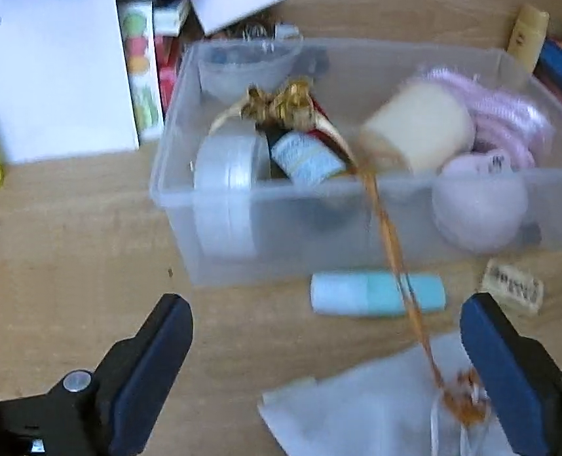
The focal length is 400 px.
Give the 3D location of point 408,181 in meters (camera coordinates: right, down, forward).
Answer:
(0.055, -0.020, 0.167)

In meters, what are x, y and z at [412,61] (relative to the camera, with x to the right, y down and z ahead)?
(0.099, -0.128, 0.280)

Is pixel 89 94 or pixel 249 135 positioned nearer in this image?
pixel 249 135

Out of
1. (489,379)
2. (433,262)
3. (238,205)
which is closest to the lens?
(489,379)

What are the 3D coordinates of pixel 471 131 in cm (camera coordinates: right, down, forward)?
(12.3, -6.2, 23.6)

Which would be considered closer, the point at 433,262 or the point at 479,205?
the point at 479,205

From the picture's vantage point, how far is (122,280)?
220 mm

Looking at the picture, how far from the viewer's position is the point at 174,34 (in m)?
0.261

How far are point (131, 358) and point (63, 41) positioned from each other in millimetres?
243

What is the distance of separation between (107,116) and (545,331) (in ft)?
1.086

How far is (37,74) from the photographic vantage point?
0.242 m

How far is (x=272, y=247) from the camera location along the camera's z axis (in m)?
0.196

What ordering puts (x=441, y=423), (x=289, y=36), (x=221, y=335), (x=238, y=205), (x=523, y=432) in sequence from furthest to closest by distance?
(x=289, y=36) → (x=221, y=335) → (x=238, y=205) → (x=441, y=423) → (x=523, y=432)

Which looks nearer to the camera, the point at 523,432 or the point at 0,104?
the point at 523,432

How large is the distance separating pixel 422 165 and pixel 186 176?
135 mm

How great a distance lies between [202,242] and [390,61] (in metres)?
0.201

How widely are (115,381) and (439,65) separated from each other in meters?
0.307

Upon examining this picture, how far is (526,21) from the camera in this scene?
33.8cm

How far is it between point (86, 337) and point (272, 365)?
10.1cm

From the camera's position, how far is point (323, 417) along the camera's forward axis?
14.1 centimetres

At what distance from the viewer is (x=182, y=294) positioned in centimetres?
21.5

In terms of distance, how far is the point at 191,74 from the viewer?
9.84 inches

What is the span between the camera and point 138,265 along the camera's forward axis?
0.227m
